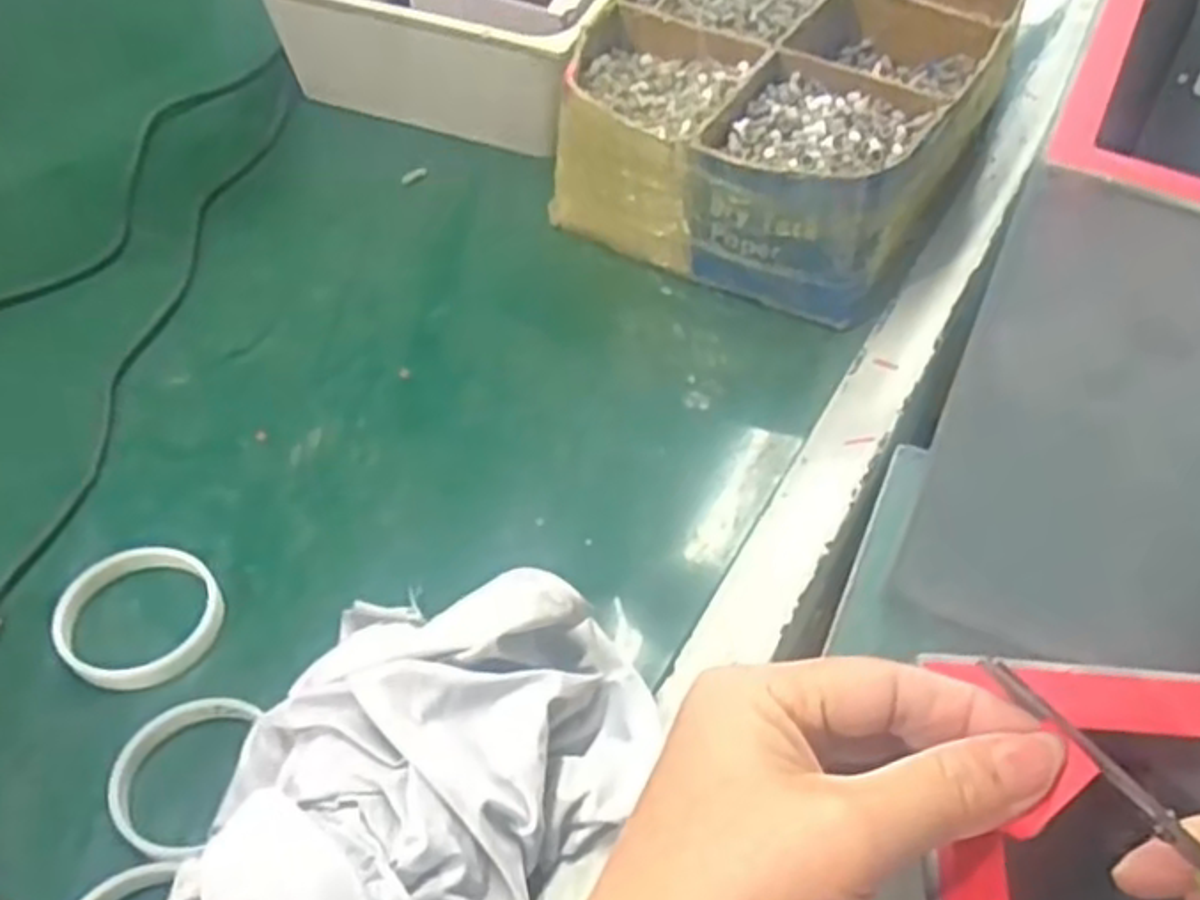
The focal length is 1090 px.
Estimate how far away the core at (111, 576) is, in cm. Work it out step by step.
Edge pixels: (51, 619), (224, 619)
Real size ≈ 9.6 cm
Size in pixels = 224 - 51 = 173 px
Depth = focal length · real size / size in pixels = 1090 · 9.6 / 173 = 60.5 cm
